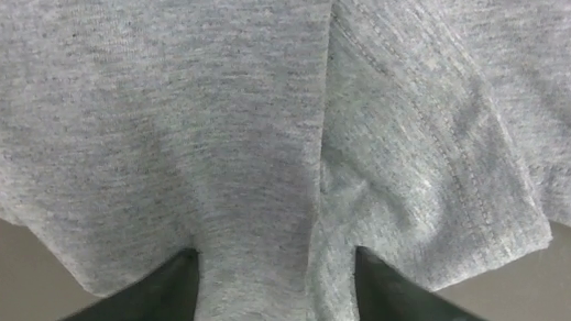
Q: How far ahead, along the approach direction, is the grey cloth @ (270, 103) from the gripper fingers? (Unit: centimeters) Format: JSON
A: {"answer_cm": 1.8}
